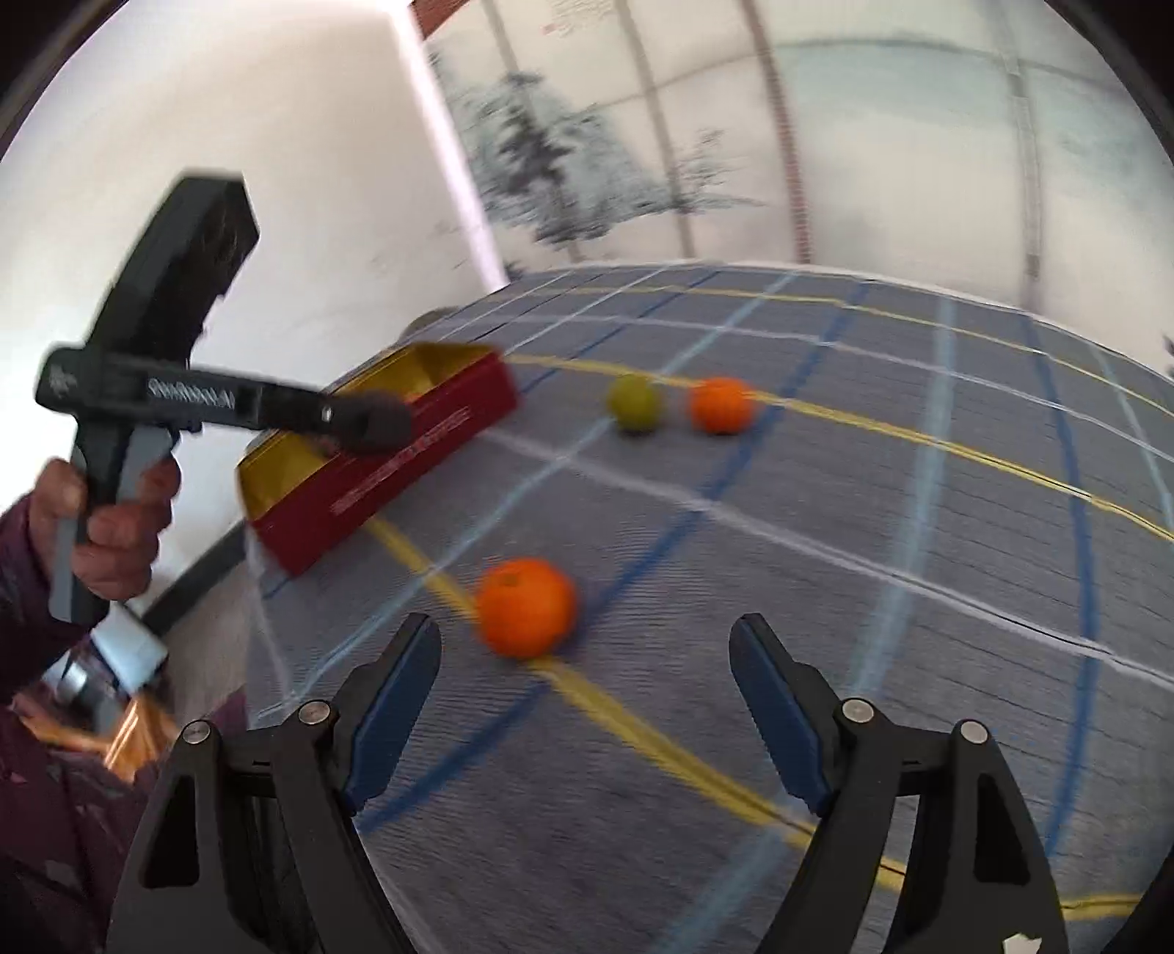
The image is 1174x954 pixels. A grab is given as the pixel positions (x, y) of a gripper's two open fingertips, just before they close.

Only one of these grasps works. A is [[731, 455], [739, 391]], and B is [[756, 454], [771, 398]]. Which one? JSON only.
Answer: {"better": "A", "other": "slips"}

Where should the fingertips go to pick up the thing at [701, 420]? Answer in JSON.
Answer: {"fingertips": [[677, 423], [769, 425]]}

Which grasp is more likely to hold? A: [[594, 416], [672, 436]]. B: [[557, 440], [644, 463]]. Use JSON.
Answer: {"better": "A", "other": "misses"}

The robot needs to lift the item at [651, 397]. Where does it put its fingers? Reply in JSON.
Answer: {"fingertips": [[594, 429], [680, 411]]}

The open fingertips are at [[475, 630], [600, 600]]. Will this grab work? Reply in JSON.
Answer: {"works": true}

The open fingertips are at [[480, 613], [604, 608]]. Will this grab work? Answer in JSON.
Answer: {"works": true}

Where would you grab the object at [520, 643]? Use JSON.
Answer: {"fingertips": [[470, 660], [598, 587]]}

